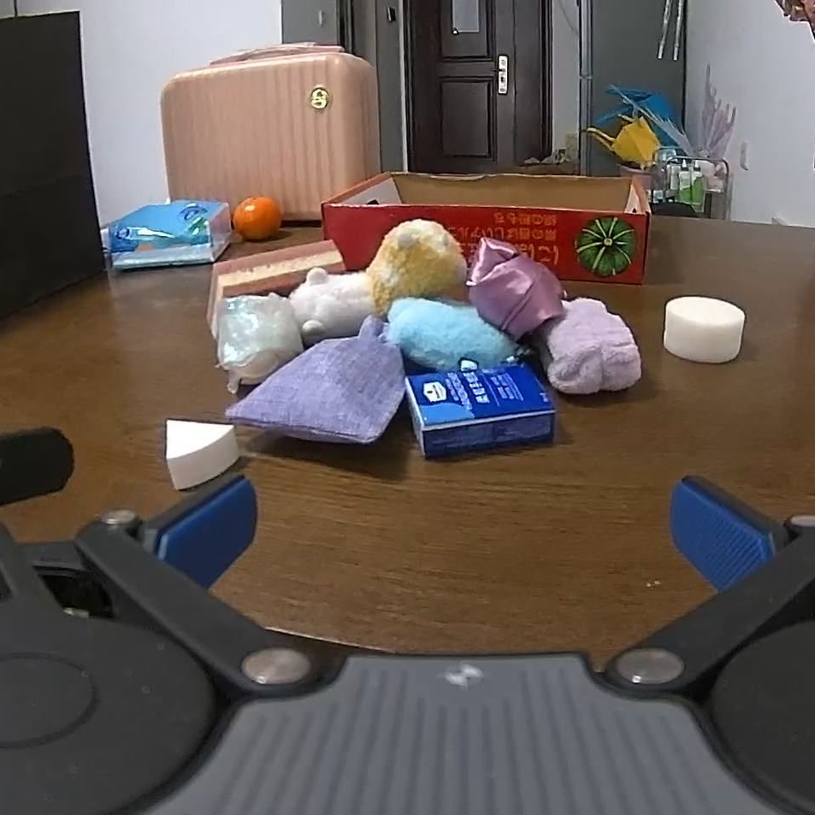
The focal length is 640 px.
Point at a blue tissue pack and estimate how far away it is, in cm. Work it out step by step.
Pixel: (478, 408)
Edges: (410, 416), (554, 403)
Size in pixels = √((554 − 410)² + (416 − 403)²) = 145 px
Physical size ≈ 7.8 cm
Depth = focal length × physical size / size in pixels = 640 × 7.8 / 145 = 34.4 cm
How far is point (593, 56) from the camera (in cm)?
305.7
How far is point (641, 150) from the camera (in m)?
2.756
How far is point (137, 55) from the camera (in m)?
2.893
